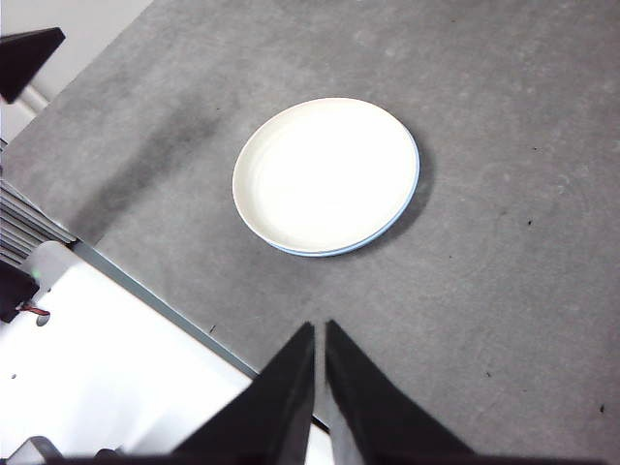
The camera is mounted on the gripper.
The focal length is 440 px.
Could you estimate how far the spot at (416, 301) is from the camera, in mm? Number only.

406

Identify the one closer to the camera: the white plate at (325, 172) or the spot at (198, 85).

white plate at (325, 172)

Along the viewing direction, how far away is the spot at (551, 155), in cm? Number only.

44.1

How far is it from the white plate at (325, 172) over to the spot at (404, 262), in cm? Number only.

14.1

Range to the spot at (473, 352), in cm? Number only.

37.3

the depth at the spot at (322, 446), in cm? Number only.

37.0

